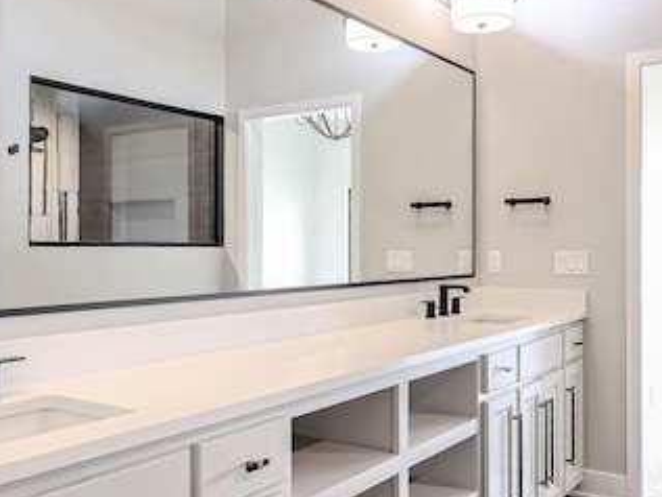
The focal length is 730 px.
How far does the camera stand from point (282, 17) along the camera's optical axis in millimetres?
2558

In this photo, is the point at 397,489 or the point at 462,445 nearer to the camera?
the point at 397,489

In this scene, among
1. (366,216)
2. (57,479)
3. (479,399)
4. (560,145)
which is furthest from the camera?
(560,145)

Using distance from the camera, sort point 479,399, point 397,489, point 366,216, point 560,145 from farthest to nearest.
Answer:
point 560,145 > point 366,216 > point 479,399 > point 397,489

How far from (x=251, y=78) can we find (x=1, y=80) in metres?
0.94

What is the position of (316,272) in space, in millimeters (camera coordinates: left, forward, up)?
(57, 2784, -90)

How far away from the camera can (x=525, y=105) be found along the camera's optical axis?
3.77 meters

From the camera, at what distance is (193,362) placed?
2.06m

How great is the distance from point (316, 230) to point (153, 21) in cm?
101

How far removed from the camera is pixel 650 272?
5.34 metres

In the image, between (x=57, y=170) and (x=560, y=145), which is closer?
(x=57, y=170)

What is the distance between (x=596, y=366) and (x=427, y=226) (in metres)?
1.10

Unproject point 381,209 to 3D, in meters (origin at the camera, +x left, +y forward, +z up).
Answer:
(-0.22, 3.16, 0.17)

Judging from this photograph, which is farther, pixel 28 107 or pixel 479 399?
pixel 479 399

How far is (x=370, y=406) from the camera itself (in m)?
2.25

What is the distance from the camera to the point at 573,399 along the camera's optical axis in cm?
347

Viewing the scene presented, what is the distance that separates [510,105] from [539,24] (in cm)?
43

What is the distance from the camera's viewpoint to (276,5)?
2523 mm

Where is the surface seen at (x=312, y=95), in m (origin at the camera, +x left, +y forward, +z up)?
(0.07, 2.76, 0.59)

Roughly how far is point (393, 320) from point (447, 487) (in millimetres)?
773

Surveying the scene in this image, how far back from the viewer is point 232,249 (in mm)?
2367

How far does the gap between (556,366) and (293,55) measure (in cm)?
179

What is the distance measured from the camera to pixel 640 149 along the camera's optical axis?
3.46 m
